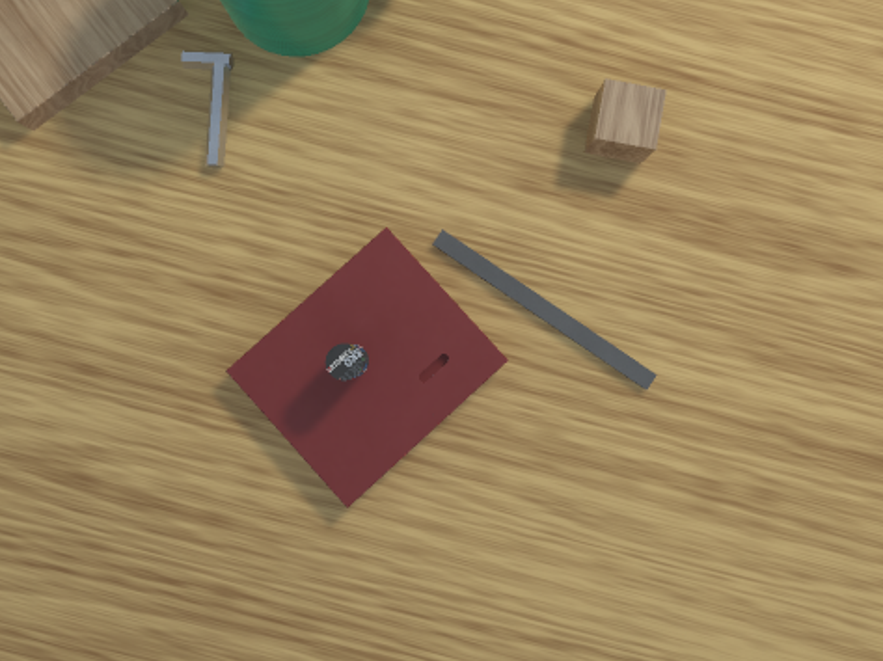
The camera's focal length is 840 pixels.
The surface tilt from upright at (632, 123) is 90°.
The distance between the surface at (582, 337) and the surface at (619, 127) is 0.098 m.
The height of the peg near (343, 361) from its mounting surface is 0.034 m.
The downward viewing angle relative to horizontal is 89°.
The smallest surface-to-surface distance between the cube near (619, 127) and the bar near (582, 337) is 0.070 m.
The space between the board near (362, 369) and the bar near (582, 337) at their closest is 0.011 m.
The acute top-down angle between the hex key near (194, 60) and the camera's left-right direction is 87°.
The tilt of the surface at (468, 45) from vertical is 90°.
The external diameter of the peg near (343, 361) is 0.015 m.
